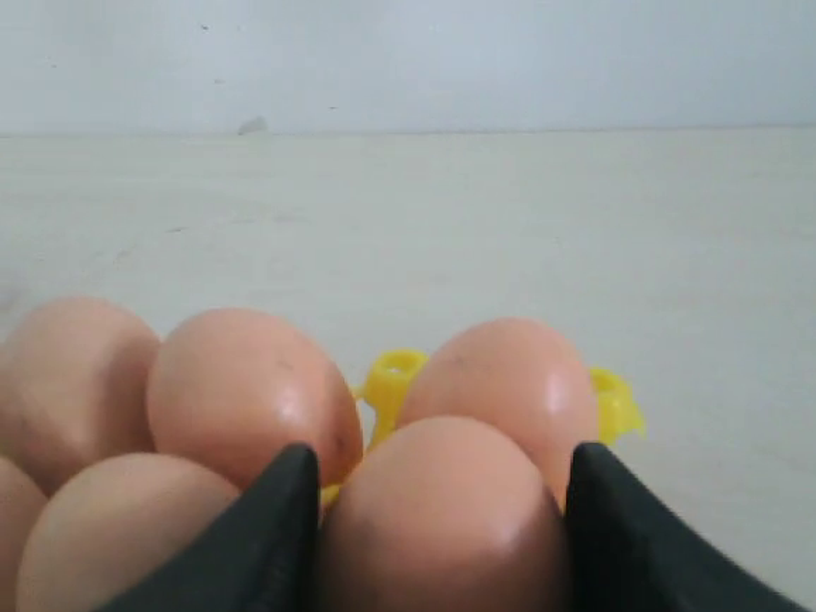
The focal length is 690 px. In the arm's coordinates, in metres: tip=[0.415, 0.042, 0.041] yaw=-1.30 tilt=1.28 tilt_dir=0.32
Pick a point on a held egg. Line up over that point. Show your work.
Held egg: at (441, 566)
Spot straight below the gripper: (446, 495)
Gap right in the image ~ 0.002 m
Gap up in the image ~ -0.023 m
Image right, in the arm's axes = (cos(yaw), sin(yaw)) = (cos(-1.30), sin(-1.30)) = (0.267, -0.964)
Image up, in the arm's axes = (-sin(yaw), cos(yaw)) = (0.964, 0.267)
Move = gap right * image right + gap up * image up = 0.002 * (0.267, -0.964) + (-0.023) * (0.964, 0.267) = (-0.022, -0.008) m
Goal = tip + move = (0.415, 0.042) + (-0.022, -0.008) = (0.393, 0.034) m
Length of the move = sqrt((-0.022)**2 + (-0.008)**2) = 0.023 m
Lined up already (within 0.02 m)? 0.023 >= 0.02, so no
